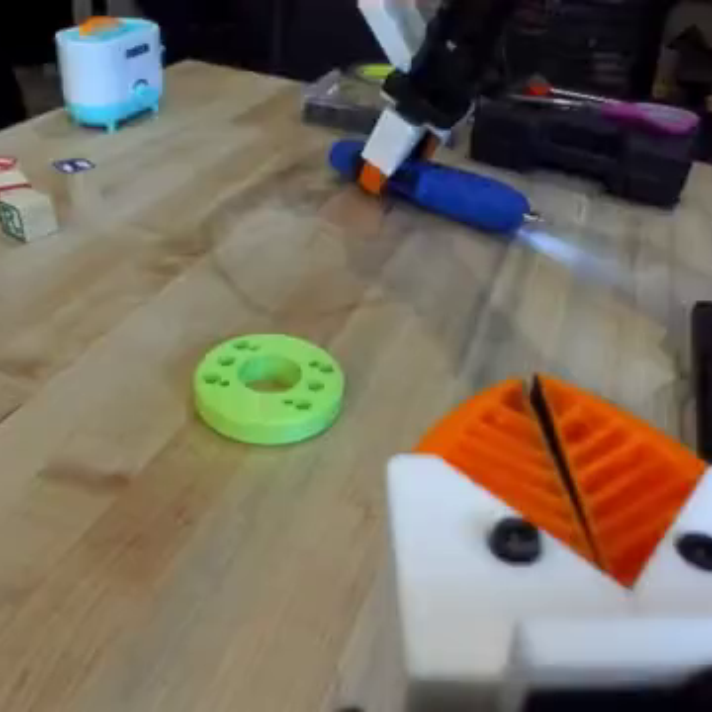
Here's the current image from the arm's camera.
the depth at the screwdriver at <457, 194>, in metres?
Depth: 0.66 metres.
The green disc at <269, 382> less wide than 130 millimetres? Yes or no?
yes
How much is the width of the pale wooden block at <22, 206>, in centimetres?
I'd estimate 4 centimetres.
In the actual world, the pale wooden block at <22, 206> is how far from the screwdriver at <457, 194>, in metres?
My estimate is 0.36 metres.
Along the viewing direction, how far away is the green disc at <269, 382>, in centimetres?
I'd estimate 45 centimetres.
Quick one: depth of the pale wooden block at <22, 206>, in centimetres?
It's 55 centimetres away.
